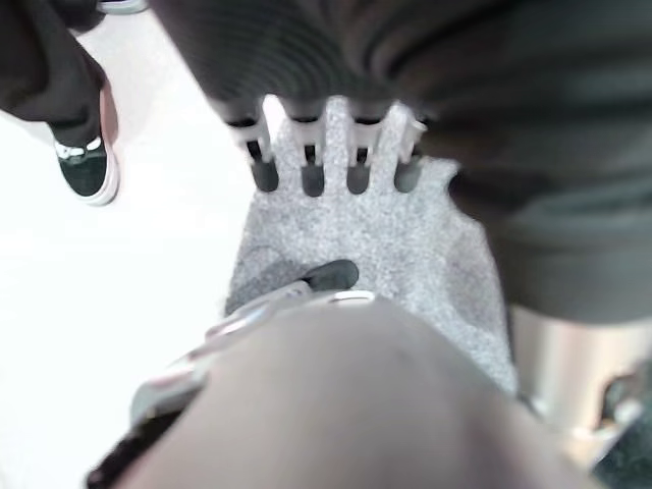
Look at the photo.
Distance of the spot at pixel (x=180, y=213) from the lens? 65.8 centimetres.
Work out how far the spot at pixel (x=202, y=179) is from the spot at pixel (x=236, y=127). 62.9 centimetres.
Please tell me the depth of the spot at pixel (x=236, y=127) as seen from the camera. 10.2 centimetres.
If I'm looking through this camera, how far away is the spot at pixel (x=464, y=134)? 6.5 centimetres.
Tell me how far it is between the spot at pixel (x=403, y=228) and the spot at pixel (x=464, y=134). 60.8 centimetres.
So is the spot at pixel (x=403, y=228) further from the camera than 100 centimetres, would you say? No.
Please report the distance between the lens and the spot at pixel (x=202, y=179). 66.5 centimetres.
